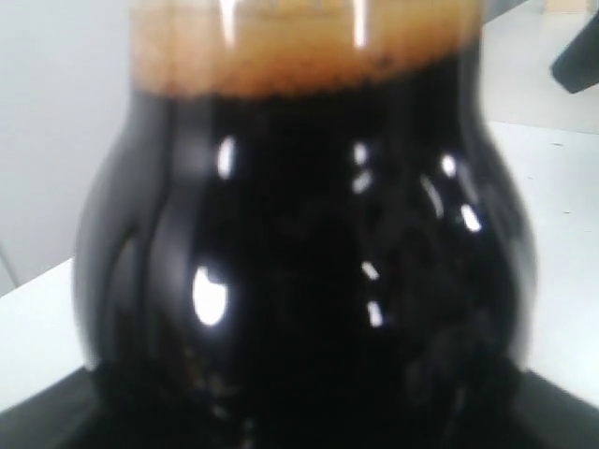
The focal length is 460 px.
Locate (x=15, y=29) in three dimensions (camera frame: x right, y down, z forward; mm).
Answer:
(-270, -167, 445)

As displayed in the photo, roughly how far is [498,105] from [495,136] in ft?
0.386

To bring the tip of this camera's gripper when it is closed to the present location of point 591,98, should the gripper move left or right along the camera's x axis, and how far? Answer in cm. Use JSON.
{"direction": "right", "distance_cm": 45.7}

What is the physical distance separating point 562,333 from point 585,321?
23 mm

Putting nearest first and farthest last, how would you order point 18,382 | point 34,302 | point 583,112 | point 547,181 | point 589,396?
point 589,396
point 18,382
point 34,302
point 547,181
point 583,112

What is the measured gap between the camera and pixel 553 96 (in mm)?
755

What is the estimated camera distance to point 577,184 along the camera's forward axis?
1.723ft

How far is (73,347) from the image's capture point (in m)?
0.398

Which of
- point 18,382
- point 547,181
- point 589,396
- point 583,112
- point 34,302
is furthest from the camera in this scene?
point 583,112

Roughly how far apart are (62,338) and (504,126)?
2.078ft

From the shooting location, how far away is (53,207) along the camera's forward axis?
1.586 ft

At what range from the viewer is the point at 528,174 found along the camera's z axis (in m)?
0.559

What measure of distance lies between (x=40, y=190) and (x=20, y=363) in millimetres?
172

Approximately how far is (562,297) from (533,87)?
0.544 metres

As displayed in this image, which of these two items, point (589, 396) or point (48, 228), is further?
point (48, 228)

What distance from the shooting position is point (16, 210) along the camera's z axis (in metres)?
0.461

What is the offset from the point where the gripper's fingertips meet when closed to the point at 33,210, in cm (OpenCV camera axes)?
(-27.0, -2.6, 35.1)

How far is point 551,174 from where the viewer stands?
55.2cm

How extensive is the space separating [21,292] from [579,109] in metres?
0.773

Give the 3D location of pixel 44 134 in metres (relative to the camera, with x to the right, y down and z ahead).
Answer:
(-0.253, -0.069, 0.464)

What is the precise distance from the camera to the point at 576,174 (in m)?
0.546

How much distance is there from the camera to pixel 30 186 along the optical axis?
1.523 feet

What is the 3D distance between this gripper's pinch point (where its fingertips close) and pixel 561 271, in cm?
36.6

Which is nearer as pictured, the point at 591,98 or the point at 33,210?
the point at 33,210

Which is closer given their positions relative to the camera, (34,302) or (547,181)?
(34,302)

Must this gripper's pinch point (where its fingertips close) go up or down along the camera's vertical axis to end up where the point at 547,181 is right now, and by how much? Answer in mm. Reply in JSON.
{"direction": "up", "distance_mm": 58}

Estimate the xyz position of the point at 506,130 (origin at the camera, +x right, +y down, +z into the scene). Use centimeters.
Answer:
(30.6, -10.8, 68.1)
